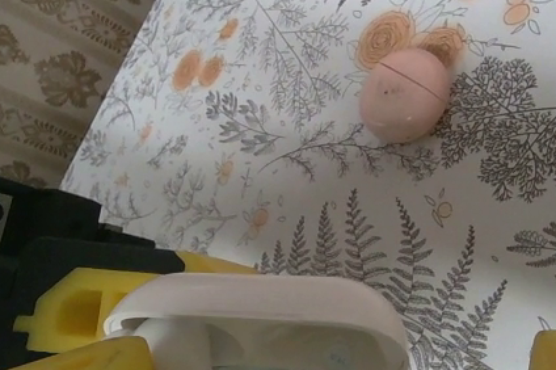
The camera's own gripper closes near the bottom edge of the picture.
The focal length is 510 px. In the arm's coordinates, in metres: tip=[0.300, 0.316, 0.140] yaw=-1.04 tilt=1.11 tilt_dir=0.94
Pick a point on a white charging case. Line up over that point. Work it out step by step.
White charging case: at (273, 340)
Where the gripper would land: (342, 357)
Offset right in the picture ≈ -0.012 m
Offset up in the picture ≈ 0.003 m
Picture right, in the arm's axes = (cos(yaw), sin(yaw)) = (cos(-1.04), sin(-1.04)) = (0.506, -0.862)
Picture up, in the arm's axes = (-sin(yaw), cos(yaw)) = (0.862, 0.506)
Move = offset right × picture right + offset up × picture up = -0.012 × (0.506, -0.862) + 0.003 × (0.862, 0.506) = (-0.003, 0.012) m
New position = tip + move = (0.300, 0.316) + (-0.003, 0.012) = (0.297, 0.328) m
Distance to move = √((-0.003)² + 0.012²) = 0.012 m
Lined up before moving (within 0.02 m)? 0.012 < 0.02, so yes
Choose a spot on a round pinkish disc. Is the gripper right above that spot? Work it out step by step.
Round pinkish disc: at (404, 93)
Where the gripper would land: (342, 357)
Offset right in the picture ≈ -0.038 m (measured parallel to the ground, though from here the point appears right of the landing spot)
Offset up in the picture ≈ 0.137 m
Picture right, in the arm's axes = (cos(yaw), sin(yaw)) = (cos(-1.04), sin(-1.04)) = (0.506, -0.862)
Picture up, in the arm's axes = (-sin(yaw), cos(yaw)) = (0.862, 0.506)
Move = offset right × picture right + offset up × picture up = -0.038 × (0.506, -0.862) + 0.137 × (0.862, 0.506) = (0.099, 0.102) m
New position = tip + move = (0.300, 0.316) + (0.099, 0.102) = (0.399, 0.418) m
Distance to move = √(0.099² + 0.102²) = 0.142 m
Lined up (within 0.02 m)? 0.142 ≥ 0.02, so no
